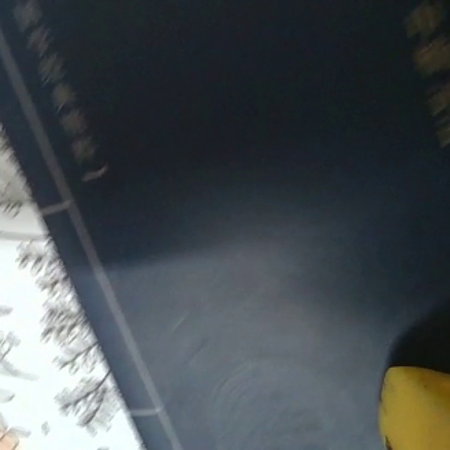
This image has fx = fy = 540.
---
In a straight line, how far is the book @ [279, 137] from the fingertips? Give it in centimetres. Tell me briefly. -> The fingertips are 4.8cm from the book @ [279, 137].
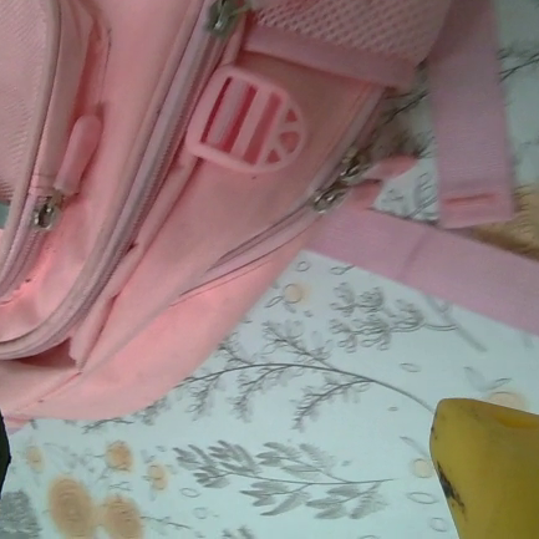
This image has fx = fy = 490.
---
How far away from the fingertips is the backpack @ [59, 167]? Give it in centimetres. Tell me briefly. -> Around 11.9cm, I'd say.
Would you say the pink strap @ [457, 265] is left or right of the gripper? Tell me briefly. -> Going by the photo, right.
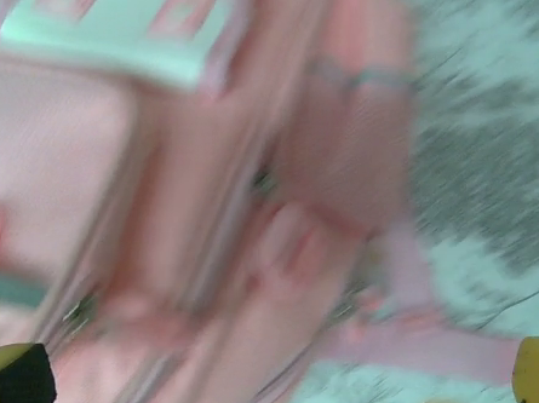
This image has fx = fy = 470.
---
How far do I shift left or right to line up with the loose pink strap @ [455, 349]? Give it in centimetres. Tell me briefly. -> Approximately 10.0cm right.
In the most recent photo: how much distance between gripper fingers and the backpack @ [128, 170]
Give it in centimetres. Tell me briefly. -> 10.9cm away.
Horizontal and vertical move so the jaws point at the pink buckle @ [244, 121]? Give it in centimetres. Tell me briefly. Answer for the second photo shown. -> 1.1cm right and 3.8cm up, roughly.
